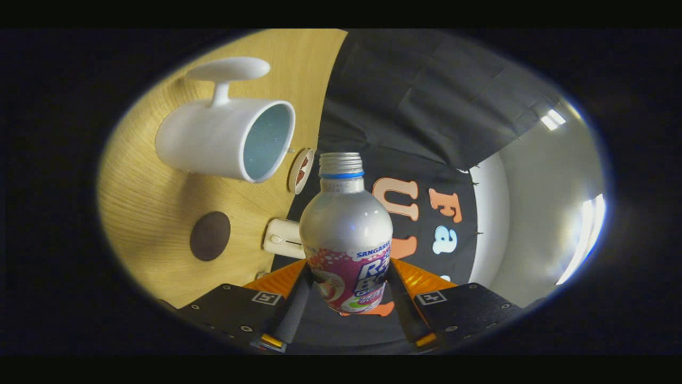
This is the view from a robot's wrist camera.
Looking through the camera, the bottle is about 9.6 centimeters away.
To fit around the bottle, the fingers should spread 5.9 centimeters.
